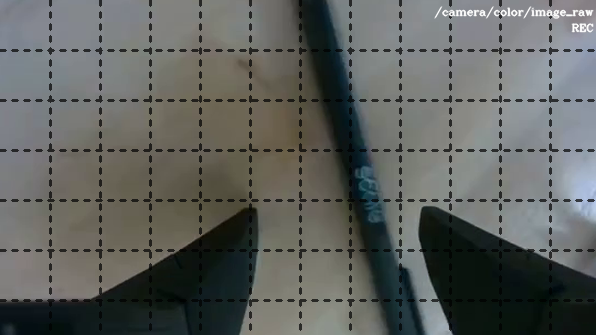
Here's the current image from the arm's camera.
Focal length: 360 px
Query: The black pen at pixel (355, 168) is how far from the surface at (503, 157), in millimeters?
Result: ~62 millimetres
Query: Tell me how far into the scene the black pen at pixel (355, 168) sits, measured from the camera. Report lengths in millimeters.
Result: ~117 millimetres
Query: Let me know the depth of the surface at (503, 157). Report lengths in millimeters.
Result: ~134 millimetres
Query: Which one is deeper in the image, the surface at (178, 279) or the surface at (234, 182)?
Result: The surface at (234, 182)
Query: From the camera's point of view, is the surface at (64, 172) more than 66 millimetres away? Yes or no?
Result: Yes
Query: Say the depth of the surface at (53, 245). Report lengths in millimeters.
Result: ~109 millimetres
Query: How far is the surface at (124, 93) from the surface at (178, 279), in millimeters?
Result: ~66 millimetres
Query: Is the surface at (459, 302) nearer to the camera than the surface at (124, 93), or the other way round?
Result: The surface at (459, 302)
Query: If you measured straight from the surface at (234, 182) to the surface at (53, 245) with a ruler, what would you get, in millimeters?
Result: ~56 millimetres
